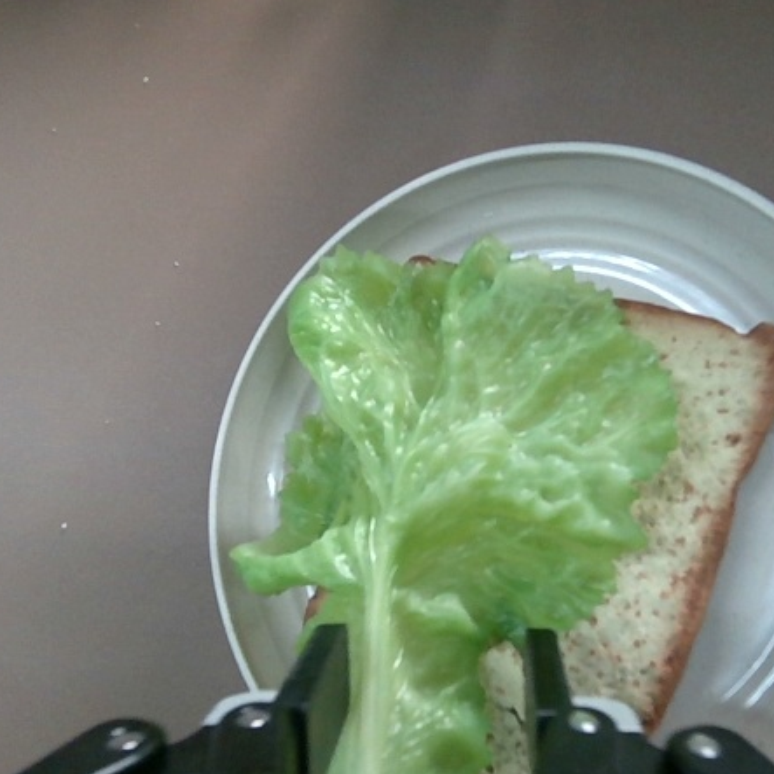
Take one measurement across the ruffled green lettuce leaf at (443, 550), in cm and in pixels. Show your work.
Actual span ≈ 9.6 cm
Opposite edges: (280, 512), (608, 590)
Apparent span = √((608 - 280)² + (590 - 512)²) = 337 px
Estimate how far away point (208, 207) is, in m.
0.272
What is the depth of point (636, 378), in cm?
17.6
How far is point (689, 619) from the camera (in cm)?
17.0
